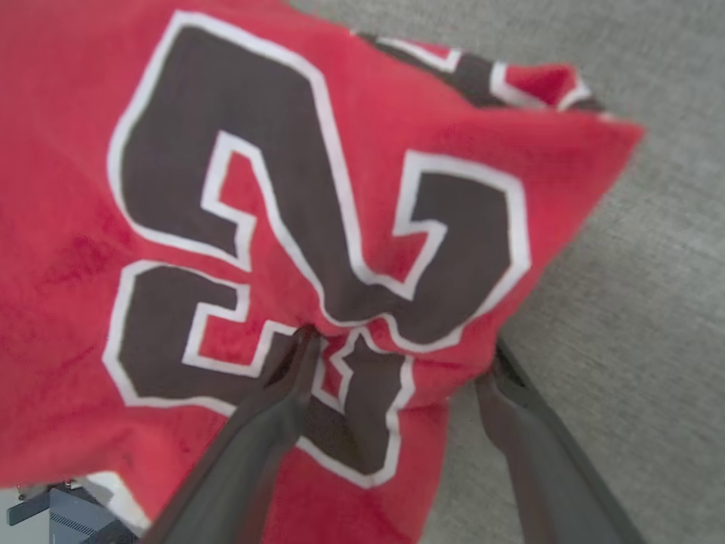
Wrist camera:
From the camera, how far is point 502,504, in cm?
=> Roughly 9.3 cm from the viewpoint.
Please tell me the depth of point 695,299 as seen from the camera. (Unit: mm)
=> 75 mm from the camera.
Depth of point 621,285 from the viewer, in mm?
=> Roughly 79 mm from the viewpoint.
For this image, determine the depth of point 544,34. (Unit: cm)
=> Its depth is about 8.0 cm.
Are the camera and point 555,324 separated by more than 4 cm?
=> Yes.
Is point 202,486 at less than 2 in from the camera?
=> No.
